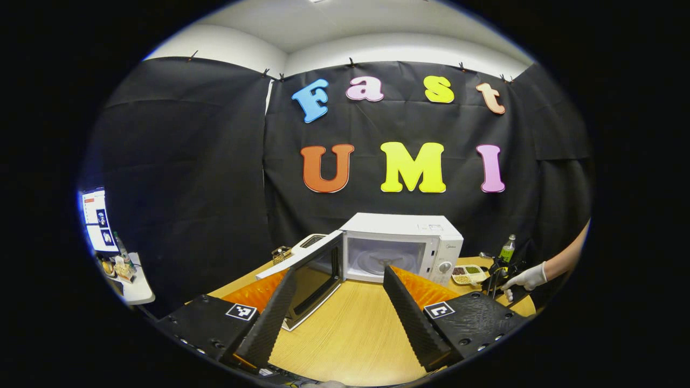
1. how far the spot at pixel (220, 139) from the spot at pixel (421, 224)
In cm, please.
104.7 cm
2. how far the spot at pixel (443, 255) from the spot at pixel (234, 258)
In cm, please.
101.1 cm
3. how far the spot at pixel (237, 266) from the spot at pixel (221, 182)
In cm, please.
55.0 cm
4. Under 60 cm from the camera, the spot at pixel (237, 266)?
No
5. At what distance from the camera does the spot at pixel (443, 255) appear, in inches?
16.3 in
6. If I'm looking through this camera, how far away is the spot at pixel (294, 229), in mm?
967 mm
